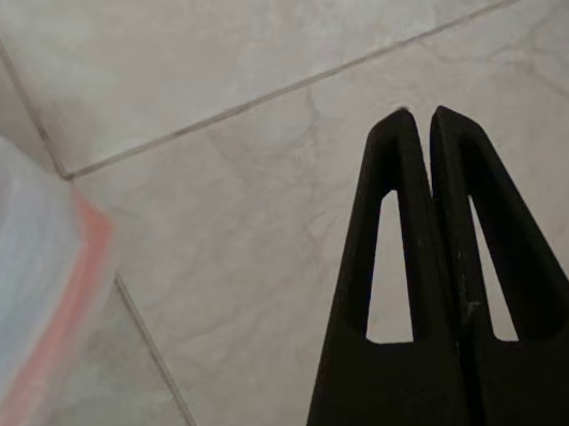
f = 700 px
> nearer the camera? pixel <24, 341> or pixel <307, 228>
pixel <24, 341>
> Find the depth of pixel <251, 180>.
approx. 14.2 inches
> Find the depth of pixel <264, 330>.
approx. 15.4 inches
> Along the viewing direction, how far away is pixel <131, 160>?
approx. 13.4 inches
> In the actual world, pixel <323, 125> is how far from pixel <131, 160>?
approx. 3.8 inches
